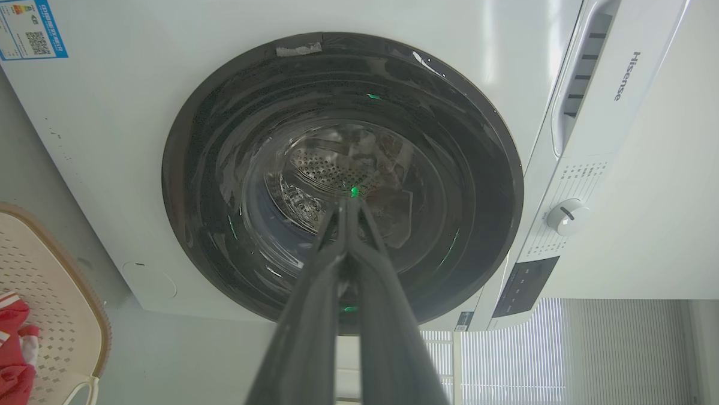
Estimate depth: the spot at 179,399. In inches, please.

30.4 inches.

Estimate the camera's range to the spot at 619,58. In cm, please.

33.7 centimeters.

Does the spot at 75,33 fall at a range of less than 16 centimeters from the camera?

Nope.

